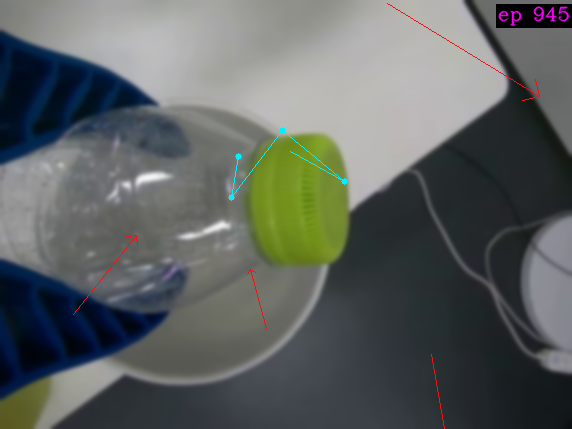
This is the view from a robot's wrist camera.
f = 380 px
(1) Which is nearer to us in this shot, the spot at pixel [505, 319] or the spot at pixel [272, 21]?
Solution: spot at pixel [272, 21]
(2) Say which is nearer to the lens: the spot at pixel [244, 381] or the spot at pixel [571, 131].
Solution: spot at pixel [244, 381]
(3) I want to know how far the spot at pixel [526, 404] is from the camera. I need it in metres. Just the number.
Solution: 1.46
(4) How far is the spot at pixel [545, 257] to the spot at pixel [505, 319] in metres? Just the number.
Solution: 0.30
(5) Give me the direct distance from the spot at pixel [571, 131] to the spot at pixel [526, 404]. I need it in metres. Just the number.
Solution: 1.11
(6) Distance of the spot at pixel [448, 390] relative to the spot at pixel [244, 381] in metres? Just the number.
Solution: 0.76
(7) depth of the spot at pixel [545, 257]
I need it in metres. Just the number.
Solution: 1.47
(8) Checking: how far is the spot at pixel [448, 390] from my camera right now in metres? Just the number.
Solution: 1.38
